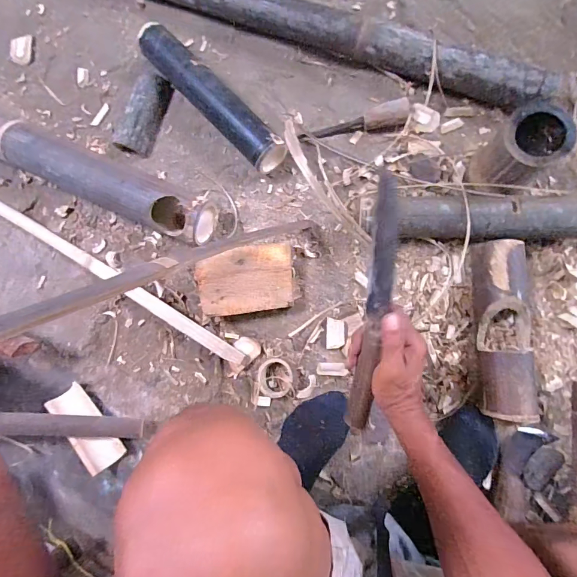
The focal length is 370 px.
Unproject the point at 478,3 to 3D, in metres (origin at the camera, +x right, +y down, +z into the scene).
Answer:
(0.359, -0.539, 0.693)

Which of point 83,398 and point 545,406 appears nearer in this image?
point 545,406

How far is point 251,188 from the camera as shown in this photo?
0.70m

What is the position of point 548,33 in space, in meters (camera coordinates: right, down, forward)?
(0.477, -0.468, 0.673)

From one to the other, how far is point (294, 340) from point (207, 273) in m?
0.19

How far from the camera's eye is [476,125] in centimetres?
65.2

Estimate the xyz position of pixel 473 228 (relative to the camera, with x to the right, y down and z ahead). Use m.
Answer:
(0.301, -0.098, 0.596)

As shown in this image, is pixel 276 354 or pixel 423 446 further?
pixel 276 354

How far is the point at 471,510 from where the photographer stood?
0.35 m

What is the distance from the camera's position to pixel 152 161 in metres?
0.72

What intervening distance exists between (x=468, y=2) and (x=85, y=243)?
2.866 ft

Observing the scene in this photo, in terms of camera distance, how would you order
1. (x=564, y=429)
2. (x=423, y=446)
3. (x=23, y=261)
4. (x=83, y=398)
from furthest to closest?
(x=23, y=261)
(x=83, y=398)
(x=564, y=429)
(x=423, y=446)

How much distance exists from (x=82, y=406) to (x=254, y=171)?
0.53 meters

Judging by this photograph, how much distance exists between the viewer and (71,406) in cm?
66.5

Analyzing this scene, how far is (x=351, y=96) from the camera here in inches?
27.50

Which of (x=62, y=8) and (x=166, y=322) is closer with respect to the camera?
(x=166, y=322)

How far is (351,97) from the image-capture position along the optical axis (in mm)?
698

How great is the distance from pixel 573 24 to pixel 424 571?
3.041ft

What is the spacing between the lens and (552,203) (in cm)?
55.6

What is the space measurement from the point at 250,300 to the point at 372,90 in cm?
45.9

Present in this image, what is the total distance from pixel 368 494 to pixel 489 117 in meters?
0.68

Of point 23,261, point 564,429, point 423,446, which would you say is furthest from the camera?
point 23,261

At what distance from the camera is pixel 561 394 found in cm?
59.0
